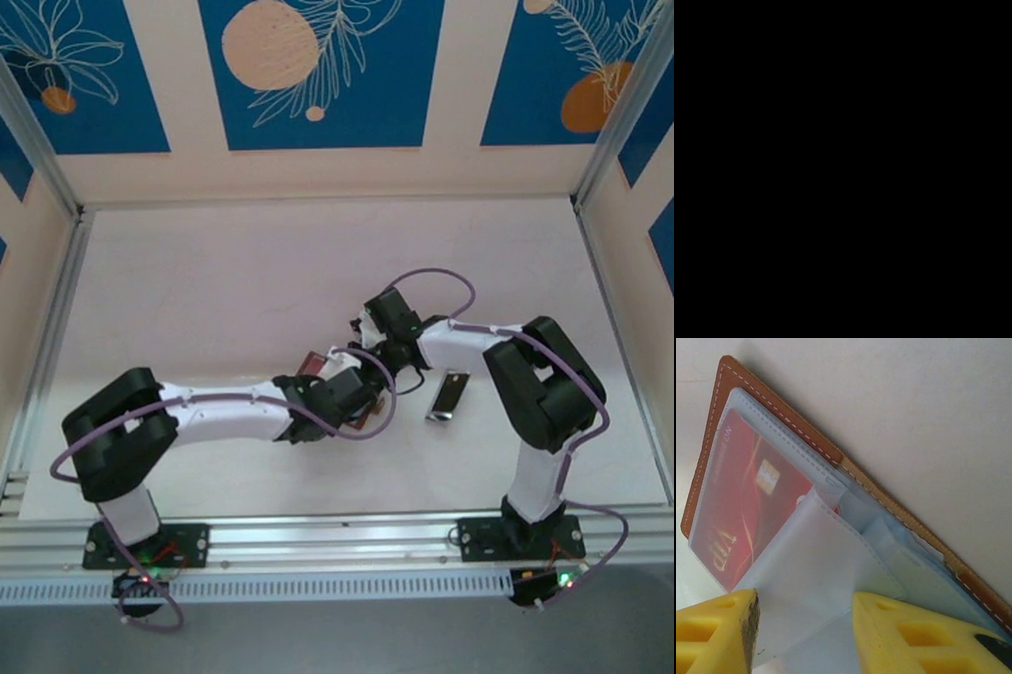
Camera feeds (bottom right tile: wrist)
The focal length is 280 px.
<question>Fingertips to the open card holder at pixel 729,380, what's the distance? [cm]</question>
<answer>about 8cm</answer>
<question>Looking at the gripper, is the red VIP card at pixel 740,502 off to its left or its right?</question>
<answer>left</answer>
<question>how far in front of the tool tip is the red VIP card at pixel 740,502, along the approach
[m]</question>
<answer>about 0.03m</answer>
